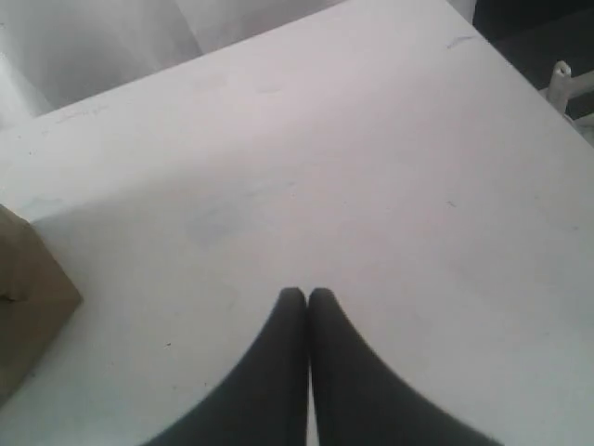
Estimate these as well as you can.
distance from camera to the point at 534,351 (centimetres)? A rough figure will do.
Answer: around 29 cm
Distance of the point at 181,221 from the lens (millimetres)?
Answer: around 427 mm
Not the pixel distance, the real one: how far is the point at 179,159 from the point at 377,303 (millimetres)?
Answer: around 266 mm
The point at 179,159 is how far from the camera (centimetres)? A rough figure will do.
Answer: around 49 cm
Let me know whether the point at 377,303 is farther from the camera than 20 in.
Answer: no
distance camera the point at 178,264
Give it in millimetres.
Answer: around 395 mm
